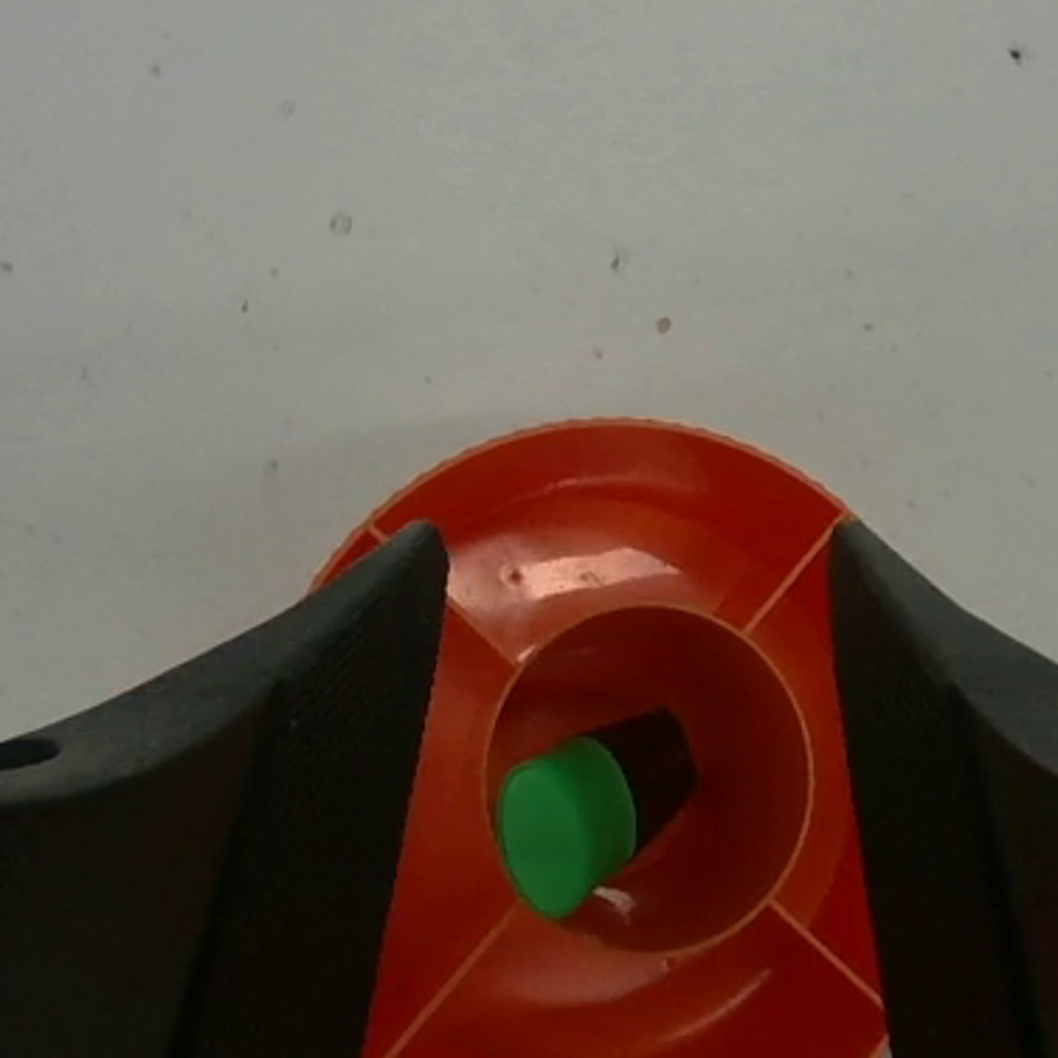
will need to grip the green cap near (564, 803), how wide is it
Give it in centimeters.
It measures about 2.5 centimeters.

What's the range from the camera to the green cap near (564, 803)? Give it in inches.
Roughly 7.2 inches.

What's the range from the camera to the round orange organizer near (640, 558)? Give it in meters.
0.244 meters.

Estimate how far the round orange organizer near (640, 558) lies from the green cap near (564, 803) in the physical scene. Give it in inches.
approx 2.8 inches

